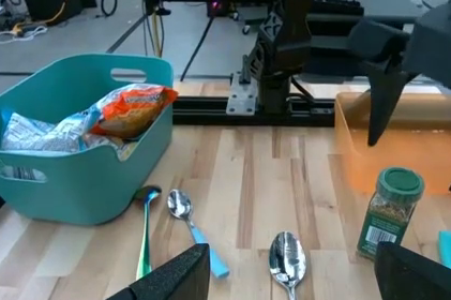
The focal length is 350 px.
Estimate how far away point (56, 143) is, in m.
0.390
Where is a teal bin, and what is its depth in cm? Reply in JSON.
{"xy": [81, 196], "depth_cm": 38.7}
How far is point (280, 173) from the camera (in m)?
0.517
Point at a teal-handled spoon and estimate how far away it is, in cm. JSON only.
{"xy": [148, 192], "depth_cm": 46.2}
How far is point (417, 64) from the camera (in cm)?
23.7
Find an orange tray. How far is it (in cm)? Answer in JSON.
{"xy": [441, 126], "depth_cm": 59.5}
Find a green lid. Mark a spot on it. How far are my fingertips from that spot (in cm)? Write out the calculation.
Where the fingertips would meet: at (294, 256), depth ≈ 11.0 cm
Green lid: at (401, 182), depth ≈ 33.4 cm
Ahead = object depth - fingertip depth = 33.4 - 11.0 = 22.4 cm
Right of the fingertips ≈ 12.4 cm
Down from the fingertips ≈ -3.2 cm
Total distance = √(ahead² + right² + down²) = √(22.4² + 12.4² + (-3.2)²) = 25.8 cm
